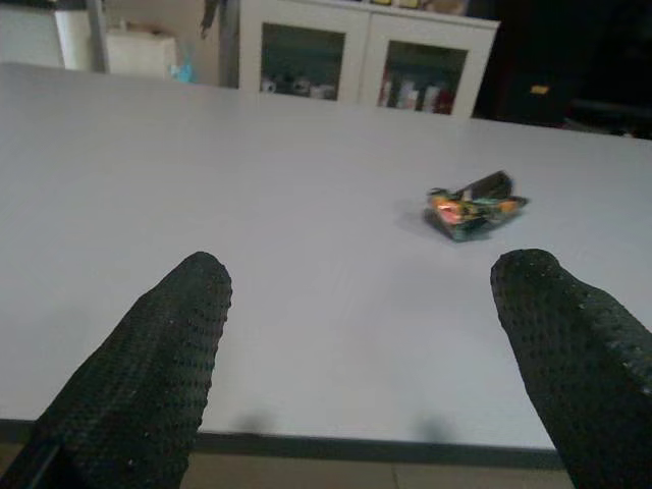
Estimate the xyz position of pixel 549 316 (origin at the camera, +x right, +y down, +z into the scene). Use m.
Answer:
(0.044, 0.015, 0.080)

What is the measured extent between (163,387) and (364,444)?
0.420 ft

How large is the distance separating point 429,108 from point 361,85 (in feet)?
0.781

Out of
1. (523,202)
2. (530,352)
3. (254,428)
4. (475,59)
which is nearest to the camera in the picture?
(530,352)

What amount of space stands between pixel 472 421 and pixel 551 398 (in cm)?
11.8

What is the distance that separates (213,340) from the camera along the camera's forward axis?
0.294 feet

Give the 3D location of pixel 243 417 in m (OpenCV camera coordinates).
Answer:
(-0.035, 0.073, 0.171)

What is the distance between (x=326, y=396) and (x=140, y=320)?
131 mm

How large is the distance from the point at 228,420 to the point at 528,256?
0.134 m

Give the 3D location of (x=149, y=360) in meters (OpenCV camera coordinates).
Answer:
(-0.028, 0.018, 0.063)

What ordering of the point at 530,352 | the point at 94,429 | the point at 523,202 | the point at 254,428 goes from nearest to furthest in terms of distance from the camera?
the point at 94,429, the point at 530,352, the point at 254,428, the point at 523,202

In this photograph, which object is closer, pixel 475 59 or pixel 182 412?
pixel 182 412

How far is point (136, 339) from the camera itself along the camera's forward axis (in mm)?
66

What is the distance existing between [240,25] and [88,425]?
1214mm

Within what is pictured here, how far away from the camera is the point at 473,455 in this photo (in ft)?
0.571

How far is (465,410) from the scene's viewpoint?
0.615 feet

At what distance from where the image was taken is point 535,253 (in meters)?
0.095

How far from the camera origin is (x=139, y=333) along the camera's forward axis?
67 millimetres

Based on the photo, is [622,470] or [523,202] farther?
[523,202]

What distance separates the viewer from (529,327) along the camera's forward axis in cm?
8.7

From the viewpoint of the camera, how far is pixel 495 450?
173 millimetres

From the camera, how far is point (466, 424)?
181 mm

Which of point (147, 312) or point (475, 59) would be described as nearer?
point (147, 312)
